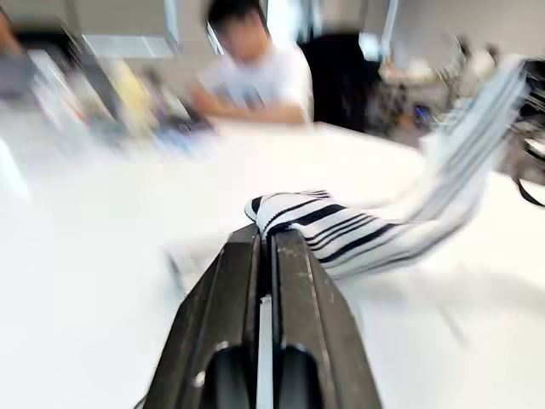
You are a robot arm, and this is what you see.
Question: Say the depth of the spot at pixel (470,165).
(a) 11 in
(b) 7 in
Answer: (b)

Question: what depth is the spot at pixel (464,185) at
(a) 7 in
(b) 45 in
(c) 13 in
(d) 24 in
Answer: (a)

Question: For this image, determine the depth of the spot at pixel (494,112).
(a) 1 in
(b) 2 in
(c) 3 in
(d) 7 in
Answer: (d)

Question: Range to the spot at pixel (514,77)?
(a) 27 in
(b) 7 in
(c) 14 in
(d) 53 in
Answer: (b)

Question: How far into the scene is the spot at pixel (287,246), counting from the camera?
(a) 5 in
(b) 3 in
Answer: (b)

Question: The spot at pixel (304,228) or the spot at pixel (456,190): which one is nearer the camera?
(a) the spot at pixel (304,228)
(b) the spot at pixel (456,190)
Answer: (a)

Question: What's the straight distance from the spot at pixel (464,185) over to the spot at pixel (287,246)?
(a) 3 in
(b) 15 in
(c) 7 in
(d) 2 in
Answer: (c)

